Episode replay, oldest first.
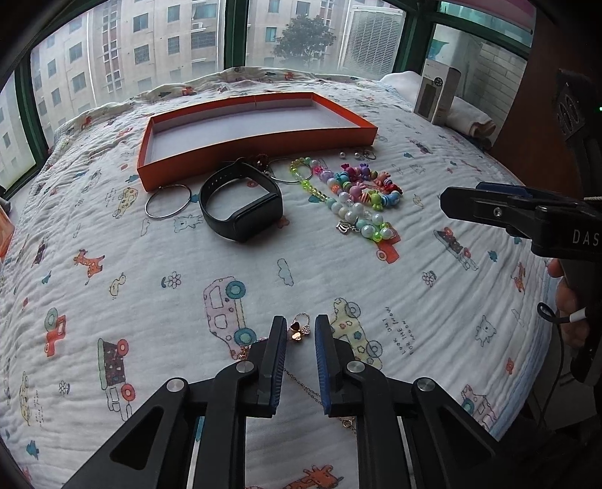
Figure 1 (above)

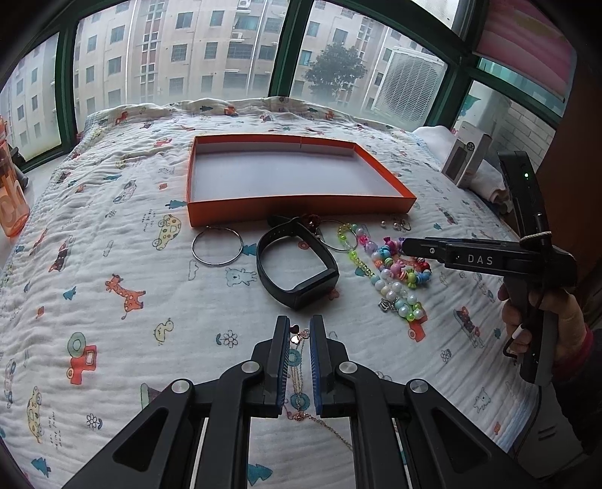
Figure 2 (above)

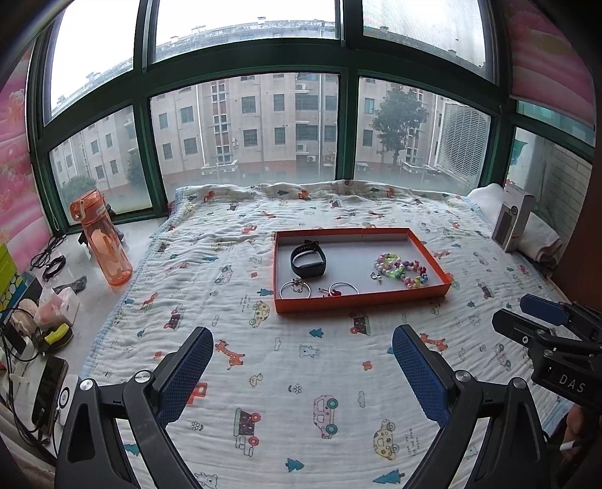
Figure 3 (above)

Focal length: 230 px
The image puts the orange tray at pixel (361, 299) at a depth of 33 cm.
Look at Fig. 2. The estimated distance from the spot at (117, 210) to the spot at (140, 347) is 18 cm.
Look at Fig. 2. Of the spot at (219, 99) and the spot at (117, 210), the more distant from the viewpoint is the spot at (219, 99).
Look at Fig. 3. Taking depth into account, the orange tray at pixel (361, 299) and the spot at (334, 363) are 11 cm apart.
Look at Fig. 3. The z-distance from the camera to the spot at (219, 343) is 29 cm.
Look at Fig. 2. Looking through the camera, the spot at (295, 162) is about 35 cm away.
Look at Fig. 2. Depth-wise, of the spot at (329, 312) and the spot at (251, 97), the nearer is the spot at (329, 312).
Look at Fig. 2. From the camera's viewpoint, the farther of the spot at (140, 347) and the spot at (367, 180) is the spot at (367, 180).
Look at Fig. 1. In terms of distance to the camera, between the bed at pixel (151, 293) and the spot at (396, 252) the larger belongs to the spot at (396, 252).
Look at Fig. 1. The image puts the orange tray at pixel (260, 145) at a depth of 22 cm.
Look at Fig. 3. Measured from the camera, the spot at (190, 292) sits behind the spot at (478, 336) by 9 cm.
